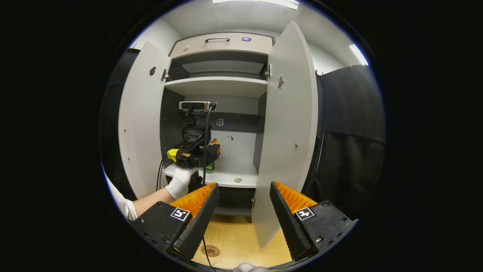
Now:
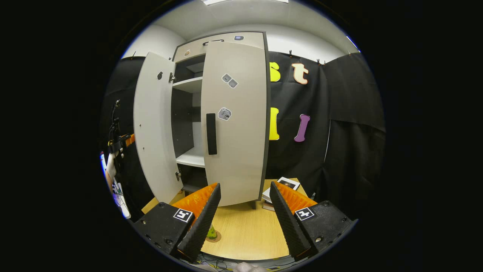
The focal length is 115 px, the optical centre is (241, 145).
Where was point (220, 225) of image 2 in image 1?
[217, 240]
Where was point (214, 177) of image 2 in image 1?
hidden
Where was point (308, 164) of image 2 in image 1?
hidden
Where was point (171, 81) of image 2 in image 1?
[164, 79]
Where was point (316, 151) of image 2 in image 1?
hidden
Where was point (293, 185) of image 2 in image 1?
hidden
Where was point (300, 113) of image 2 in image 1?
hidden
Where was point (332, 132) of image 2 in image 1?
[325, 142]
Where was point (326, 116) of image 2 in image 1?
[321, 126]
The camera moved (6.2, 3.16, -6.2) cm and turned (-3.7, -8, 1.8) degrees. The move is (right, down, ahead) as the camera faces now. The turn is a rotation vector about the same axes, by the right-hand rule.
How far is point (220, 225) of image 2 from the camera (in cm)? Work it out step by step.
In image 1: (217, 240)
Lens distortion: too large to triangulate
Estimated depth ≈ 44.0 cm
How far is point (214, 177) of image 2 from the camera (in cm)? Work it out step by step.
In image 1: hidden, so can't triangulate
Estimated depth ≈ 44.0 cm
